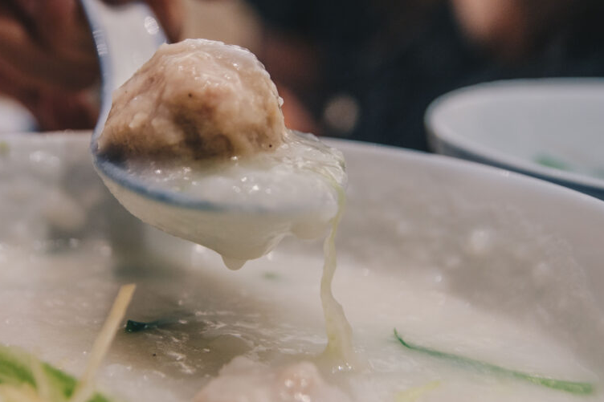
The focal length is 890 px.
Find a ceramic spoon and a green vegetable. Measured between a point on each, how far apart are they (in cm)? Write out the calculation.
Ceramic spoon: at (171, 205), depth ≈ 17.7 cm
Green vegetable: at (501, 370), depth ≈ 18.7 cm
Gap in the image plane ≈ 7.7 cm
Depth gap = 18.7 - 17.7 = 1.0 cm
Distance = √(gap in the image plane² + depth gap²) = √(7.7² + 1.0²) = 7.8 cm
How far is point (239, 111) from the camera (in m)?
0.177
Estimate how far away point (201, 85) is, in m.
0.177
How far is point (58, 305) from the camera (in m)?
0.211
